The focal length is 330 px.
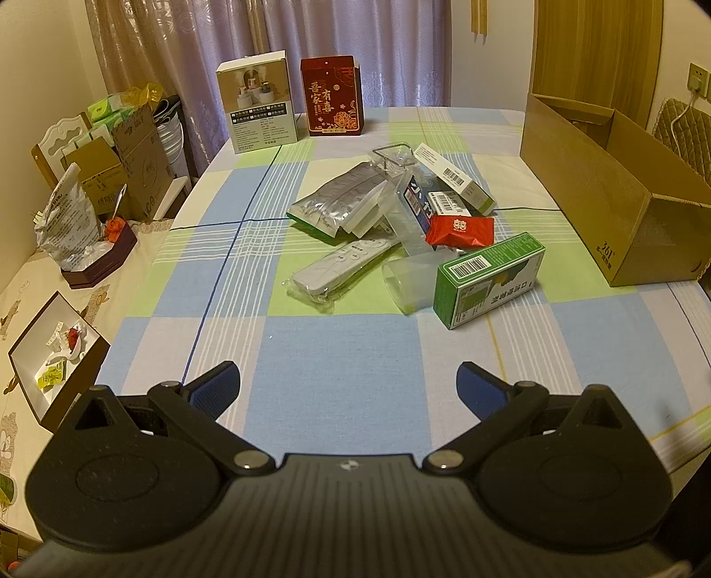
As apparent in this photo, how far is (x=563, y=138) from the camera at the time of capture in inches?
14.16

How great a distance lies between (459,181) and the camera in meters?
0.37

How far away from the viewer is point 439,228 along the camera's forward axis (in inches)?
13.16

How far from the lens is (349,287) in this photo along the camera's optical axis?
338mm

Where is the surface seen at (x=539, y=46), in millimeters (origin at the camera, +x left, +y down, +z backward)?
(-475, -592, -565)

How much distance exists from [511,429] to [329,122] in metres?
0.64

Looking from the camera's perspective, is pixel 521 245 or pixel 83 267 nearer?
pixel 521 245

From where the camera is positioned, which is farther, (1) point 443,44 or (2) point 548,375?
(1) point 443,44

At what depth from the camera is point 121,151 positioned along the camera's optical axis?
87.1cm

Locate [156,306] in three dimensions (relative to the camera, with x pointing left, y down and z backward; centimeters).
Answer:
(22.6, 2.7, -34.1)

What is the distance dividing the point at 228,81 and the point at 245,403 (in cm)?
54.1

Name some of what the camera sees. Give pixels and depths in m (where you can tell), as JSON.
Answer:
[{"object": "silver foil pouch", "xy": [332, 203], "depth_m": 0.393}, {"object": "small red sachet", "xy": [459, 231], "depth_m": 0.324}, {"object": "clear plastic wrap", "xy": [342, 264]}, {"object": "blue-labelled clear packet", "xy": [420, 206]}, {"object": "barcode", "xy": [457, 178], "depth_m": 0.371}]

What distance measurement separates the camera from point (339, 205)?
1.274 ft

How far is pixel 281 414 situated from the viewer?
24.8cm

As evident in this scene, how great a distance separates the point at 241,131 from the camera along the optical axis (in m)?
0.57

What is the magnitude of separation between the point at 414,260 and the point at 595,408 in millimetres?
270

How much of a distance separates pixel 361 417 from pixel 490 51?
1.15 metres

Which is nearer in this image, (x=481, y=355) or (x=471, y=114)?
(x=481, y=355)
